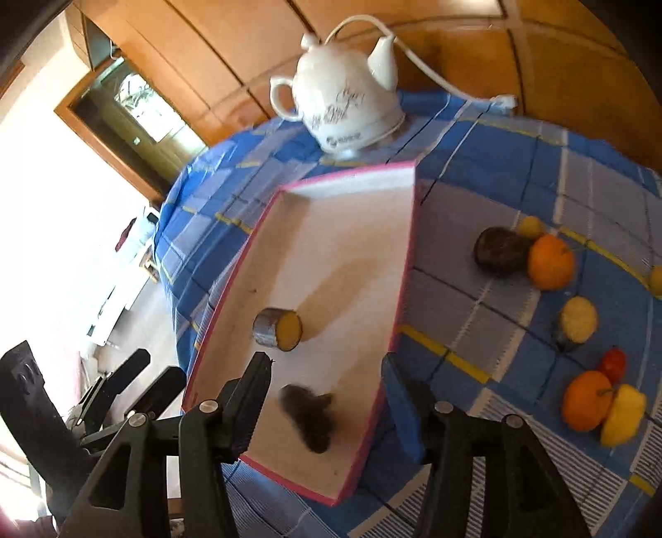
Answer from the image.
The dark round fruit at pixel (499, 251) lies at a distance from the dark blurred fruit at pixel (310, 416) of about 18.6 centimetres.
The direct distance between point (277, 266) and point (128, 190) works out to 266.9 centimetres.
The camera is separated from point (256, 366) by 10.4 centimetres.
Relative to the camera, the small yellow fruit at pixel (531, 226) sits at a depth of 15.2 centimetres.
